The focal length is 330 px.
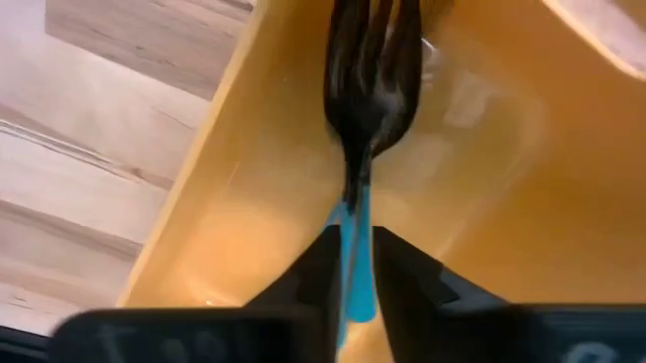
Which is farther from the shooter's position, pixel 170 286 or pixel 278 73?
pixel 170 286

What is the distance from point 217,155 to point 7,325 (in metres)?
0.188

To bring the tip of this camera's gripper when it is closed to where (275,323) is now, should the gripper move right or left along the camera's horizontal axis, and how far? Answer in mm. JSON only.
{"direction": "left", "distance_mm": 16}

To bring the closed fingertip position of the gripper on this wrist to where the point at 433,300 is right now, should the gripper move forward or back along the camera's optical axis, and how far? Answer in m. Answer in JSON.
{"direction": "back", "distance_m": 0.049}

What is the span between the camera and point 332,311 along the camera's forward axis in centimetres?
6.9

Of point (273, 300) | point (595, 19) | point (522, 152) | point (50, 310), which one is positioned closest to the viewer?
point (273, 300)

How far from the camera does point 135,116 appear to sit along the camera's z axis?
144 mm

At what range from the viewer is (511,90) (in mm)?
138

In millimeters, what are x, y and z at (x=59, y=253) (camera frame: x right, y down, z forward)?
(-149, 39, 178)

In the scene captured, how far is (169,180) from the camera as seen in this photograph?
158mm

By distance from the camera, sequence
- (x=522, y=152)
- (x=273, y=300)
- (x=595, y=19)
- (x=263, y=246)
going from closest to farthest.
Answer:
(x=273, y=300) < (x=595, y=19) < (x=522, y=152) < (x=263, y=246)

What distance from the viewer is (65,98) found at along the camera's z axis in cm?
14.0

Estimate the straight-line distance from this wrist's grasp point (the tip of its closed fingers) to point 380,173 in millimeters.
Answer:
53

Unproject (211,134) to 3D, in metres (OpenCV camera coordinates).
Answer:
(-0.053, -0.021, 0.146)

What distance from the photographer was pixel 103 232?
172 millimetres

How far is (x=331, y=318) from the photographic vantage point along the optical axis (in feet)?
0.219

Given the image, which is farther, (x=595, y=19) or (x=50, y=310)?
(x=50, y=310)

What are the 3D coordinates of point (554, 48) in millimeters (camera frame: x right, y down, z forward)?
(92, -54, 131)

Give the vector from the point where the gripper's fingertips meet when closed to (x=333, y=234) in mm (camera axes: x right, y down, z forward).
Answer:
(-9, -3, -13)

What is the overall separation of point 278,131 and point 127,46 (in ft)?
0.226

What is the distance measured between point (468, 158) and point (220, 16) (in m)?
0.122

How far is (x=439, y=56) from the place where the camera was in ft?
0.434

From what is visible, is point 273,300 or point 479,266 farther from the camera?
point 479,266

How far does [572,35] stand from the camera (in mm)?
129

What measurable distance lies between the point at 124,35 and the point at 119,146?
0.162ft

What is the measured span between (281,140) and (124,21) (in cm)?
7.6
